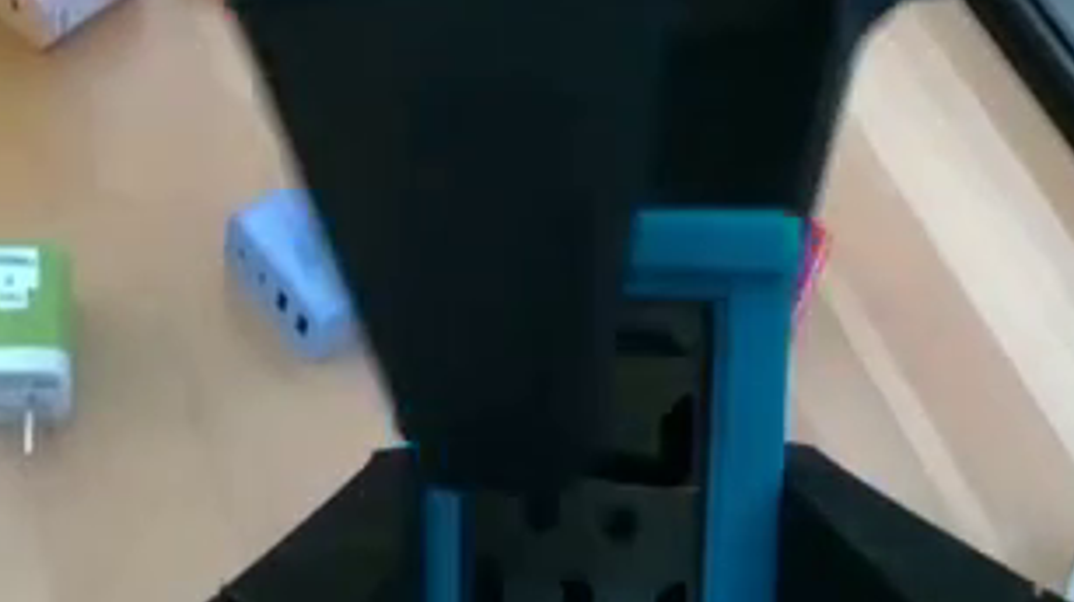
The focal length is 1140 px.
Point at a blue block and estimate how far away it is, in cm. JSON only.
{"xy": [274, 239], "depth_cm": 32.4}
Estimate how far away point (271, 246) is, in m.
0.32
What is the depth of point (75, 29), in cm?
37.0
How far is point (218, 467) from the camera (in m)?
0.32
